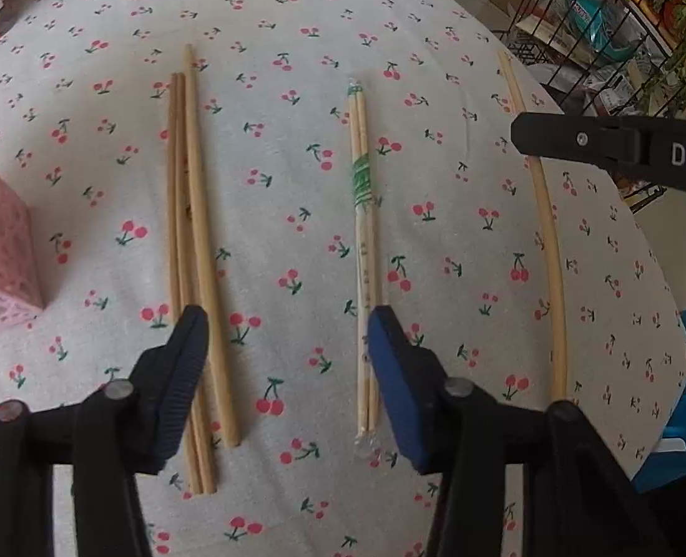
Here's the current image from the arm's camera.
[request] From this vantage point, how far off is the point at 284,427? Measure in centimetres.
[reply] 16.5 cm
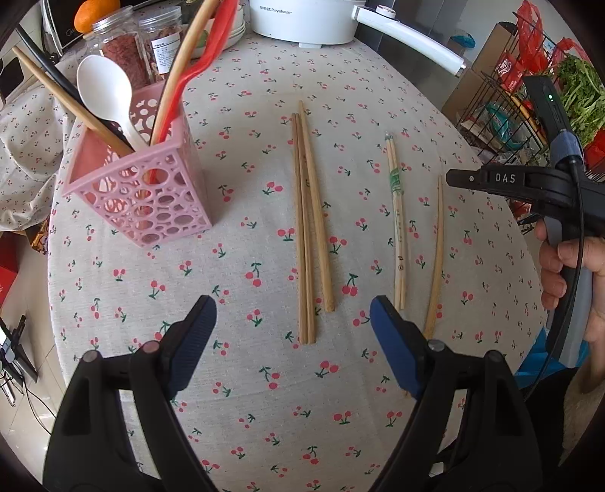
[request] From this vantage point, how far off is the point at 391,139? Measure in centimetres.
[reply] 23.9 cm
